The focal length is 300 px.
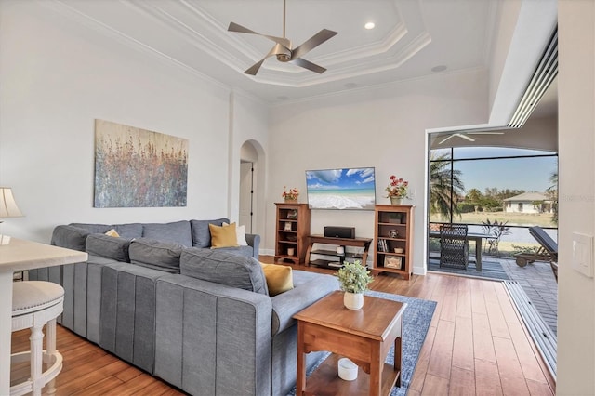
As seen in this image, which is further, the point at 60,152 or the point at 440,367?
the point at 60,152

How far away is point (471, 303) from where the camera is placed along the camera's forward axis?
3.72 m

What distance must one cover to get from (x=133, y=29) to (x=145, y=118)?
3.83 ft

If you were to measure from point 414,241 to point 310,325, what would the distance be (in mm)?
4084

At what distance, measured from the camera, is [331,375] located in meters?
1.92

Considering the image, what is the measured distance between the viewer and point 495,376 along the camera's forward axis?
2191 mm

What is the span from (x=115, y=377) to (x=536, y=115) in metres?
5.52

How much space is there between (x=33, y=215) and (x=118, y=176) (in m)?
1.05

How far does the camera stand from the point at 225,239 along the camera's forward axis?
4.84 metres

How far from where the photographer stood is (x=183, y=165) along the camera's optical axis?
4.99 metres

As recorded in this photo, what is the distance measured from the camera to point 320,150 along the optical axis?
6.20 metres

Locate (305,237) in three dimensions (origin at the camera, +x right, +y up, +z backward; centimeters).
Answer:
(16, -81, -607)

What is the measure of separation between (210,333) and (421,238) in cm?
438

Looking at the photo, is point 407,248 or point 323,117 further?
point 323,117

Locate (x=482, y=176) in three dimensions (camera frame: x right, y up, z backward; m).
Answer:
(3.14, 0.37, -5.04)

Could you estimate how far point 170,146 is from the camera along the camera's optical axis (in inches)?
188

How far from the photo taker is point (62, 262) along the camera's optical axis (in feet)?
4.62

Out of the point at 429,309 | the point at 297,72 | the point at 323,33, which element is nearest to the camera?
the point at 323,33

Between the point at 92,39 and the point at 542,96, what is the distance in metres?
5.53

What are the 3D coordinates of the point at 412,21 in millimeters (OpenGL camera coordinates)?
(1479, 2269, -3814)

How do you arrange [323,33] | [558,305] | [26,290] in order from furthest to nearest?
[323,33] > [26,290] > [558,305]

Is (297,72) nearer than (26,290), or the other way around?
(26,290)

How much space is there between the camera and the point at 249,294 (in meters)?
1.70
